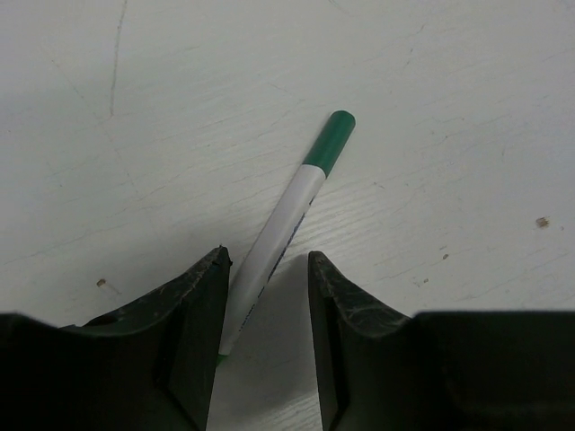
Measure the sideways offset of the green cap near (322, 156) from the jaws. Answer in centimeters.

2.3 cm to the right

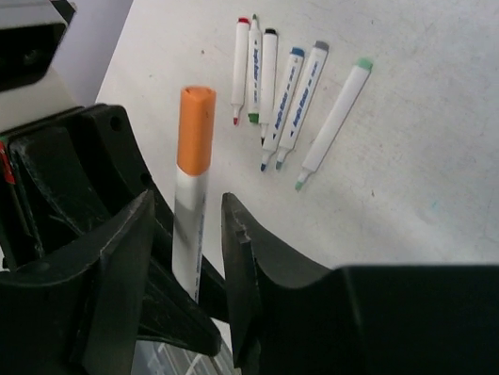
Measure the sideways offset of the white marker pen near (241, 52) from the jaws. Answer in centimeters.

4.4 cm to the right

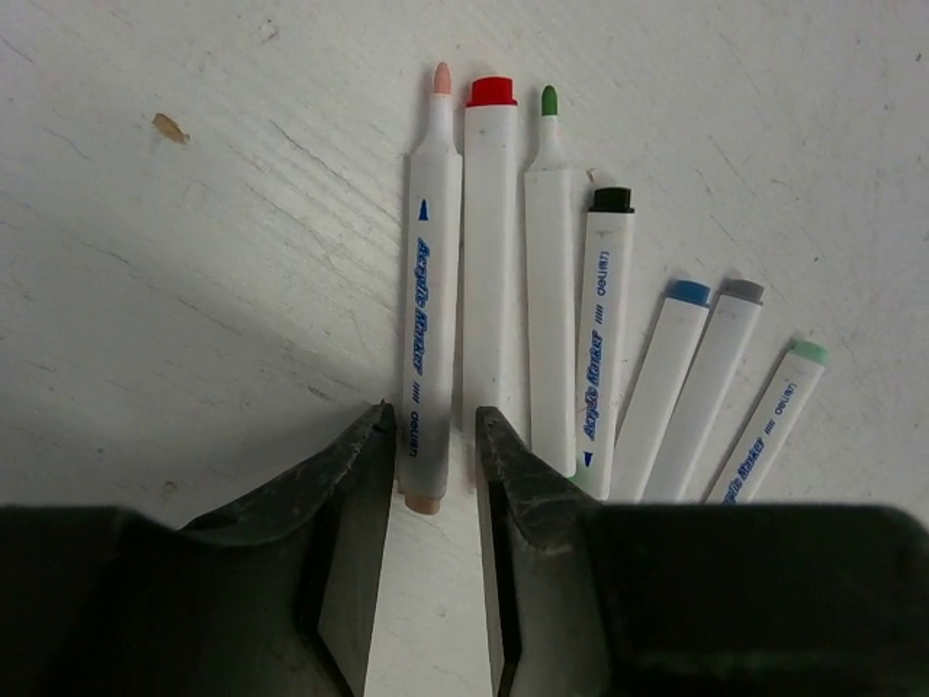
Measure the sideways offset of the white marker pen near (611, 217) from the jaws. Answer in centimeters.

4.8 cm to the right

